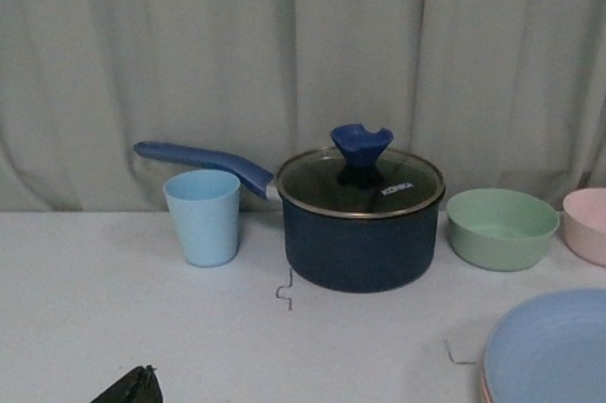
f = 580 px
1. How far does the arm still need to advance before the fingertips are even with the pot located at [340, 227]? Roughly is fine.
roughly 388 millimetres
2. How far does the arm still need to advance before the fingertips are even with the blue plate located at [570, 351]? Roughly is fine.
roughly 290 millimetres
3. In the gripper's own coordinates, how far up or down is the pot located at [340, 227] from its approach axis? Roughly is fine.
176 millimetres down
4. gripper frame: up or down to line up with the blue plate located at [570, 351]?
down
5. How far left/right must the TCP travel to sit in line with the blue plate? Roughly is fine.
186 millimetres to the right
